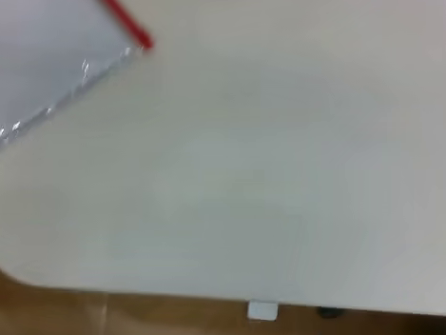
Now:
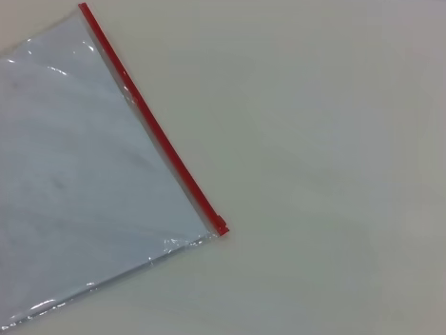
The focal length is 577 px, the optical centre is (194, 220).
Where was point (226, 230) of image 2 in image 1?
[153, 43]
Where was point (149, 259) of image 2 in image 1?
[69, 91]
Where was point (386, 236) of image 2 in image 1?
[334, 24]
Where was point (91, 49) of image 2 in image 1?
out of view
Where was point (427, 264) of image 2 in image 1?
[380, 51]
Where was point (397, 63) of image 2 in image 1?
out of view
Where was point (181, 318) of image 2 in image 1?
[116, 154]
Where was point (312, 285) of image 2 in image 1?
[255, 96]
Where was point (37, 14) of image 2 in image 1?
out of view
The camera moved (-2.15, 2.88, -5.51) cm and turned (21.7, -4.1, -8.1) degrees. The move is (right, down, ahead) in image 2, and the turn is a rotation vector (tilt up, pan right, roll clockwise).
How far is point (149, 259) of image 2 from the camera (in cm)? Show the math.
Match in image 1: (69, 91)
Lens distortion: small
Corrected for the turn = (69, 91) rotated by (-21.7, 4.1, 8.1) degrees = (117, 299)
Disparity in y = 299 − 259 = 40 px
Pixels from centre = 299 − 220 = 79 px
Depth = (focal length × move down − pixels from centre × move ahead) ÷ disparity = (577 × 2.88 − 79 × (-5.51)) ÷ 40 = (1661.76 − (-435.29)) ÷ 40 = 2097.05 ÷ 40 = 52.4 cm
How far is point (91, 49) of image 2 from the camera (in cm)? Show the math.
Match in image 1: out of view, so can't triangulate
Estimated depth ≈ 64.7 cm
